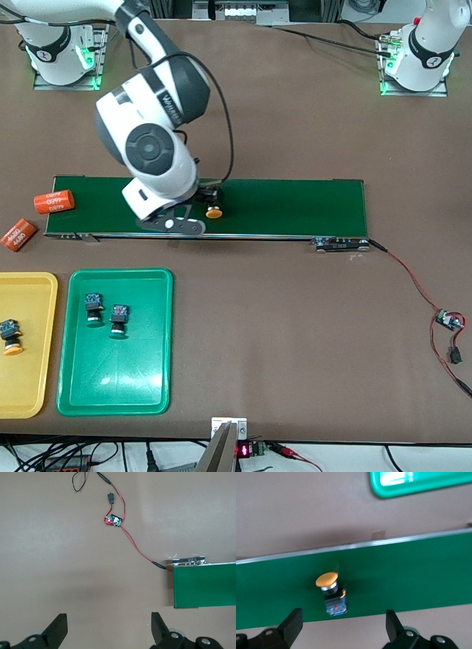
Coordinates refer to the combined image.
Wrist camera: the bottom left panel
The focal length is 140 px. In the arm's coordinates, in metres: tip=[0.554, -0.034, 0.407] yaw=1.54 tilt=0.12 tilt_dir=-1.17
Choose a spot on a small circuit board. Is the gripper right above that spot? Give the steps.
Small circuit board: at (114, 520)
Where the gripper would land: (128, 563)
Offset right in the picture: about -0.050 m
Offset up in the picture: about 0.167 m
Picture right, in the arm's axes = (cos(yaw), sin(yaw)) = (cos(1.54), sin(1.54)) = (0.031, 1.000)
Picture up, in the arm's axes = (-sin(yaw), cos(yaw)) = (-1.000, 0.031)
Move = offset right * picture right + offset up * picture up = -0.050 * (0.031, 1.000) + 0.167 * (-1.000, 0.031) = (-0.169, -0.045) m
New position = tip + move = (0.554, -0.034) + (-0.169, -0.045) = (0.385, -0.079) m
Length of the move = sqrt((-0.169)^2 + (-0.045)^2) = 0.175 m
Lined up (within 0.02 m)? 0.175 >= 0.02, so no
